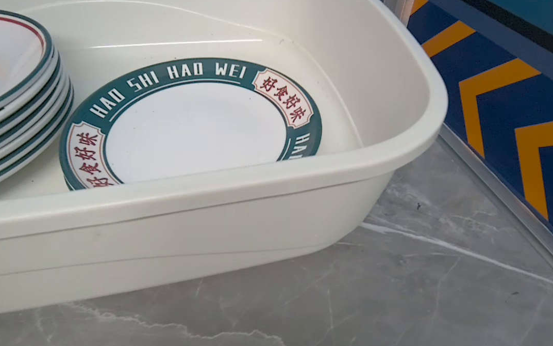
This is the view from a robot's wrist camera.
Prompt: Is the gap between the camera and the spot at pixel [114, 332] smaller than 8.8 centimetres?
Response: no

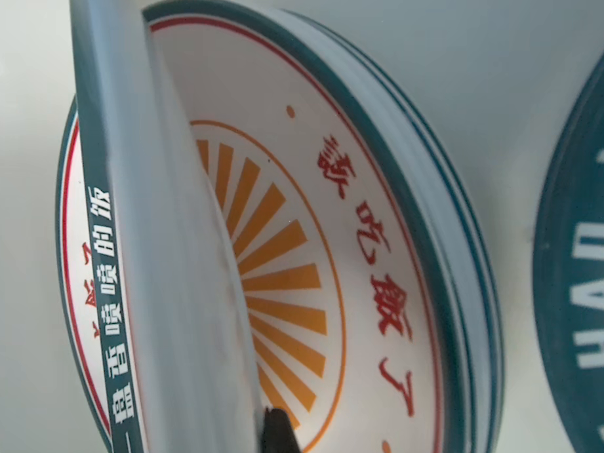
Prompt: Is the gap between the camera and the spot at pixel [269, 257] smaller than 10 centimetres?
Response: no

